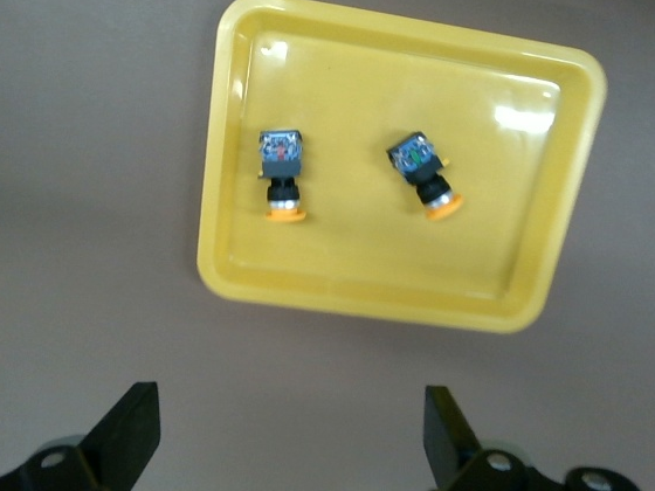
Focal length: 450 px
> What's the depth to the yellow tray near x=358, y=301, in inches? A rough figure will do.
approx. 17 inches
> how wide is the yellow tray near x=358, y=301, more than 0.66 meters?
no
